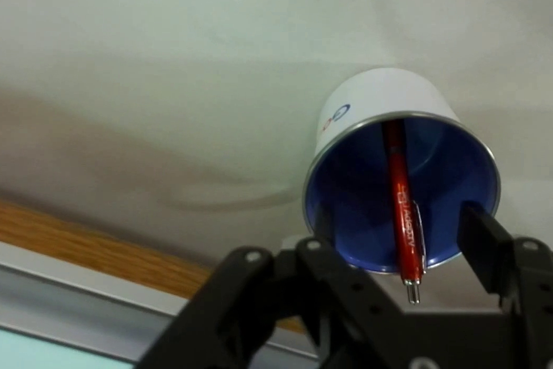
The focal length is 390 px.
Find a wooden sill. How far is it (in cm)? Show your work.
Pixel: (90, 248)
Opposite edges: (87, 267), (98, 232)
Size in the image = sqrt((98 - 87)**2 + (267 - 232)**2) = 37 px
True size ~ 2.0 cm
Distance = focal length * true size / size in the image = 390 * 2.0 / 37 = 21.1 cm
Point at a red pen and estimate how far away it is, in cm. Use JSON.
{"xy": [403, 211], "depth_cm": 20.6}
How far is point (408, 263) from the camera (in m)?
0.20
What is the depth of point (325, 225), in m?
0.14
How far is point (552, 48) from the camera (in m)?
0.23
